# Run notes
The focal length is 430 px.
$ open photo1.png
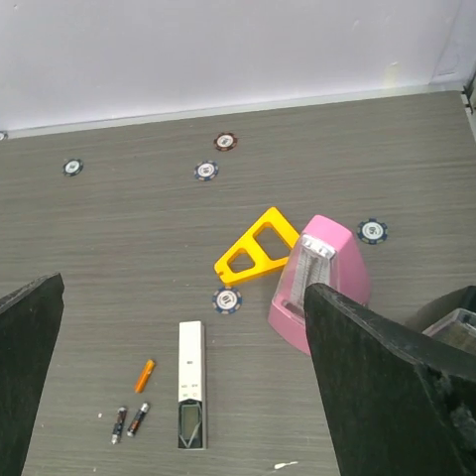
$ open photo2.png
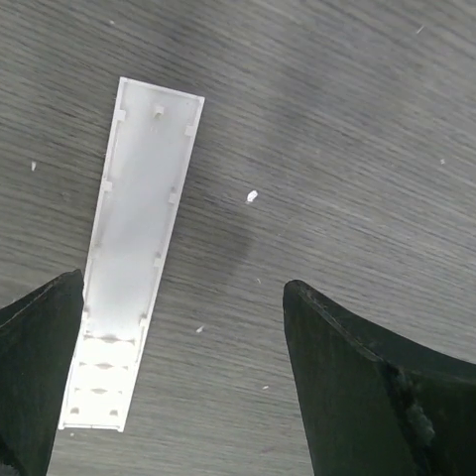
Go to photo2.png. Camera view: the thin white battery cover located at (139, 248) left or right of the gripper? Left.
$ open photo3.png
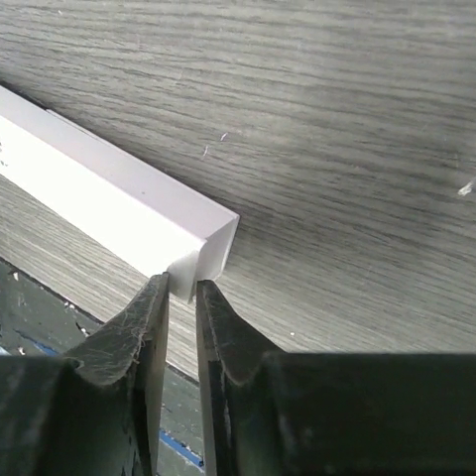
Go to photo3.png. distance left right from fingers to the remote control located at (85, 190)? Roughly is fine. Left by 0.04 m.
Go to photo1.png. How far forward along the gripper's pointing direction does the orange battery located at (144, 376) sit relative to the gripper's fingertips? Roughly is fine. Roughly 0.13 m.
